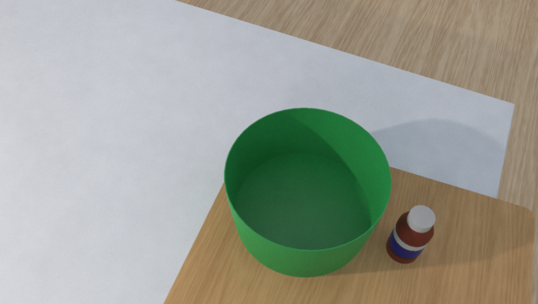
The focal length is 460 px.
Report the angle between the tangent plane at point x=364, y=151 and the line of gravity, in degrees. 3
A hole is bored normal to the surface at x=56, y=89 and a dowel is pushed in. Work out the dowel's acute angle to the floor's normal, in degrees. 0
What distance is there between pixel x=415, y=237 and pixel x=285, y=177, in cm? 20.8
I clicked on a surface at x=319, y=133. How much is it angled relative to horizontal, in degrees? 87
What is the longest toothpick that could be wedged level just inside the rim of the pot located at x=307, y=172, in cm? 20.2
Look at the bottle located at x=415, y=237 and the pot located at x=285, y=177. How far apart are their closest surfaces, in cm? 2.2
